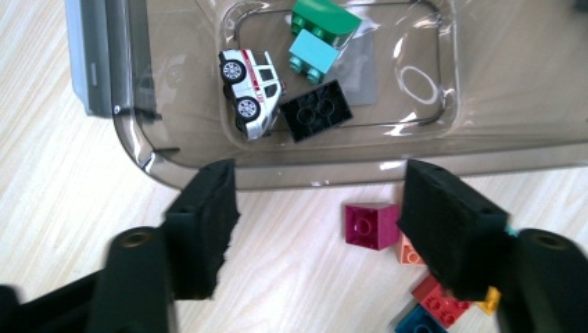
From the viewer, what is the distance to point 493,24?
0.824 feet

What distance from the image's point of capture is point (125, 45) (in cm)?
12.6

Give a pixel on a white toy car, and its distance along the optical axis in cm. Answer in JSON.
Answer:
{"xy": [251, 90], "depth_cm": 20.7}

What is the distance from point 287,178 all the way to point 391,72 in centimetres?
17.3

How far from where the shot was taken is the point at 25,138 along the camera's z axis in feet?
0.82

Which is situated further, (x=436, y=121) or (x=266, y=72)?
(x=436, y=121)

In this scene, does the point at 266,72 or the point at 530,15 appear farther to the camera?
the point at 530,15

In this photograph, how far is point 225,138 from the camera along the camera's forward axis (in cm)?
25.0

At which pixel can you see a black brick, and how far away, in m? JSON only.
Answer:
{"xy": [315, 113], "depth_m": 0.227}

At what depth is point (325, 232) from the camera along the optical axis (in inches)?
10.10

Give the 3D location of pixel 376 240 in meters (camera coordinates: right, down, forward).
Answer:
(0.063, 0.057, 0.231)

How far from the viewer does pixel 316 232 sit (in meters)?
0.26

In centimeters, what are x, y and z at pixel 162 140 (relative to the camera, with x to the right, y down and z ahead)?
(-5.8, -1.2, 13.4)

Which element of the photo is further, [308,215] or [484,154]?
[308,215]

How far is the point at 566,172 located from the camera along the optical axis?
10.09 inches

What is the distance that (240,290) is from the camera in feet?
0.85

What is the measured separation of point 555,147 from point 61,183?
0.33 meters

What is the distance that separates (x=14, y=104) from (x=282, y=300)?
0.917 ft

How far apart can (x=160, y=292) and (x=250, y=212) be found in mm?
202
